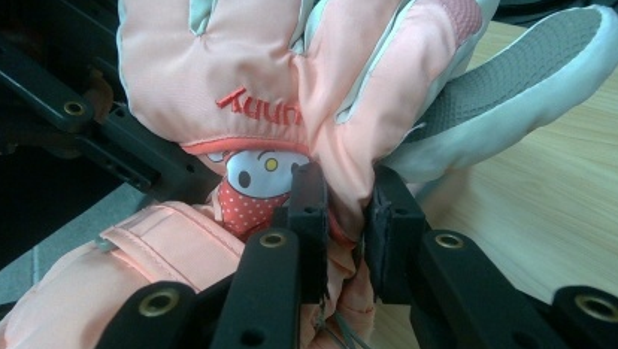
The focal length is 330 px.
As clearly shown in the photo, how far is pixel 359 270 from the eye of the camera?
9.4cm

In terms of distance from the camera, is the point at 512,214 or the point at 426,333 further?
the point at 512,214

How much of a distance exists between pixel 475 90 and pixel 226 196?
7.8 centimetres

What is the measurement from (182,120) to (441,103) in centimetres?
7.6

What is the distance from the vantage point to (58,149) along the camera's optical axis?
0.102 metres

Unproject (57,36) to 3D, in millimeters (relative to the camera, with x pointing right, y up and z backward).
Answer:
(-96, 53, -124)

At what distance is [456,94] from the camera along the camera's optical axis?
0.325ft

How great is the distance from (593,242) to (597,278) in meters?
0.027

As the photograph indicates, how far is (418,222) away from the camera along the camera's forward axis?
72mm

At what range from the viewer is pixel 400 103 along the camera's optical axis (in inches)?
3.06

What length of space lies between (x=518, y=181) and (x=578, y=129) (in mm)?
76

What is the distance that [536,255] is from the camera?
0.787ft

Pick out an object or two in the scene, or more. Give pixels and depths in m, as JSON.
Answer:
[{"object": "glove", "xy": [218, 57], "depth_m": 0.080}]

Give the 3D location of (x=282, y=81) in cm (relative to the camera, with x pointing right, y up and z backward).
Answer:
(-0.7, 2.4, -8.3)

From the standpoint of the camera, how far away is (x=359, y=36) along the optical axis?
0.263 feet

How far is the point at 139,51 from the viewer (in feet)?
0.268

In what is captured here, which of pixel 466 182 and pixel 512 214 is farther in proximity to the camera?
pixel 466 182

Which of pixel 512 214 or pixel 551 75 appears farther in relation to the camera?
pixel 512 214
